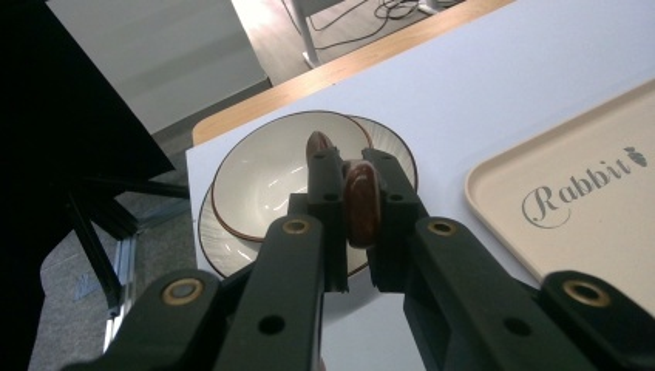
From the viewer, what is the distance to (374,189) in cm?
9.0

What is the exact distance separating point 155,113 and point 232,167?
5.330 ft

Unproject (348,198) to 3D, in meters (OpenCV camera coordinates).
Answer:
(0.006, 0.003, 0.091)

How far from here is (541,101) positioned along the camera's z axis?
0.31 metres

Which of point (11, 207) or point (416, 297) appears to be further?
point (11, 207)

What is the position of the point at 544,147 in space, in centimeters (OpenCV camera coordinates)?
(17.3, -3.0, 26.5)

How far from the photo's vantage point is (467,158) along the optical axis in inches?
11.21

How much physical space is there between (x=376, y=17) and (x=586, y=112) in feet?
6.89

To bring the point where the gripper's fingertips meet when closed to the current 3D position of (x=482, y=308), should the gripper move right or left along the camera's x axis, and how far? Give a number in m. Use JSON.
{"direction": "right", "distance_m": 0.021}

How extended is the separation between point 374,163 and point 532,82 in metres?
0.30

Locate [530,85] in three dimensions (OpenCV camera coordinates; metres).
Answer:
(0.198, -0.097, 0.325)

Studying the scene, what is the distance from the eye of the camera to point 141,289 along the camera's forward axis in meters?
1.08

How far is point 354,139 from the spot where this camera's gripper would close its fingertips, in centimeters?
13.5

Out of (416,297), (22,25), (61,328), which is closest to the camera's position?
(416,297)

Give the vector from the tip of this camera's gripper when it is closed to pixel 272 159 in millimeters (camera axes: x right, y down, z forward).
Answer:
(-48, -16, 157)

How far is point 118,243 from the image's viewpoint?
4.031 ft

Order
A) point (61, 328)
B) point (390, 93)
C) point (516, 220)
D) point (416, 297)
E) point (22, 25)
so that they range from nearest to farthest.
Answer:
point (416, 297)
point (516, 220)
point (390, 93)
point (22, 25)
point (61, 328)

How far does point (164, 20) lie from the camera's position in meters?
1.43

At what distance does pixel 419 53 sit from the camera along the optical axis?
1.366 feet

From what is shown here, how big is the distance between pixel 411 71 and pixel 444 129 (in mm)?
112

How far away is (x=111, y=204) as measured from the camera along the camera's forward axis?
47.03 inches

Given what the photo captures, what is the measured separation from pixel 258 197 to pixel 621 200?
0.827 feet

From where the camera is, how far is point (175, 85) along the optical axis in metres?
1.60

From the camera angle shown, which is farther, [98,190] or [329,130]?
[98,190]

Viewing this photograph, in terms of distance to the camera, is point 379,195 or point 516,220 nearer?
point 379,195

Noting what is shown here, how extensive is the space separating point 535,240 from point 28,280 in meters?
1.22

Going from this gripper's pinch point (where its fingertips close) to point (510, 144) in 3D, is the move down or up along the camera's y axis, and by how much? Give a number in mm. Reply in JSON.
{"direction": "up", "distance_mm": 30}
